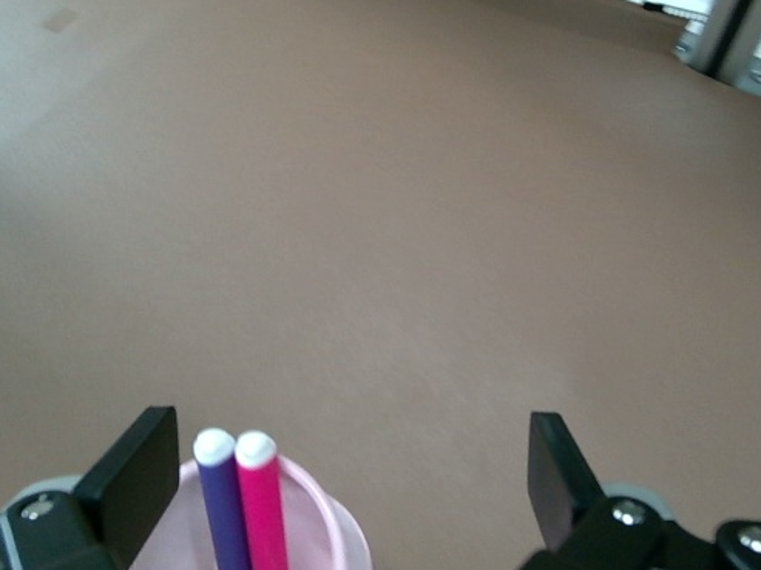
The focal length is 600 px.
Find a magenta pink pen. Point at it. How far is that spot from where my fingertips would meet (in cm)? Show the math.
Where the fingertips would meet: pixel (359, 425), depth ≈ 16.4 cm
Magenta pink pen: pixel (257, 453), depth ≈ 21.6 cm
Ahead = object depth - fingertip depth = 21.6 - 16.4 = 5.2 cm
Right of the fingertips ≈ -4.1 cm
Down from the fingertips ≈ 3.0 cm
Total distance = √(ahead² + right² + down²) = √(5.2² + (-4.1)² + 3.0²) = 7.3 cm
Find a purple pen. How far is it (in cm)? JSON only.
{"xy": [215, 445], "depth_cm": 22.0}
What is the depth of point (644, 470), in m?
0.309
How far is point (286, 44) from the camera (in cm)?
51.6
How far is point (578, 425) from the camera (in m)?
0.324
